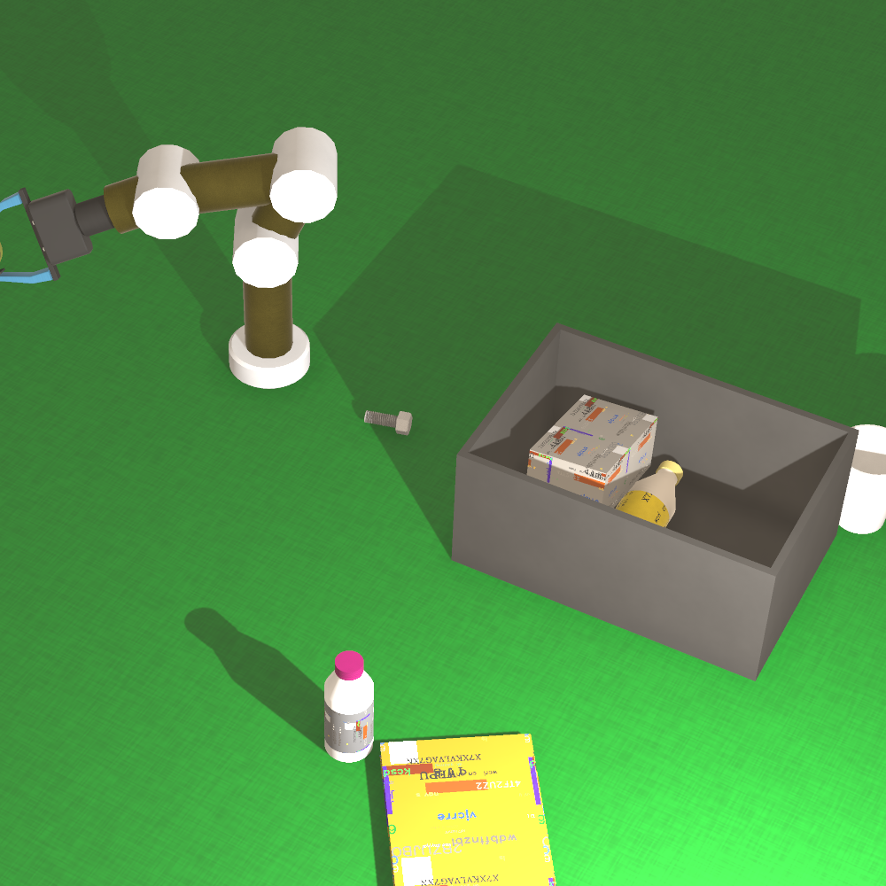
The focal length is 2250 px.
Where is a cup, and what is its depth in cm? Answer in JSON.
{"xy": [866, 483], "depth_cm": 259.4}
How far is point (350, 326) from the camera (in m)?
2.911
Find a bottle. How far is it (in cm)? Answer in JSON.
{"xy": [348, 709], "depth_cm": 233.3}
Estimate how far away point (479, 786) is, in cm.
234.9
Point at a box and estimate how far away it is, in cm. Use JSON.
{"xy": [595, 450], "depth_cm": 256.3}
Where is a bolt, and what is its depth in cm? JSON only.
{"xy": [391, 420], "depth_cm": 275.9}
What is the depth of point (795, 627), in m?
2.554
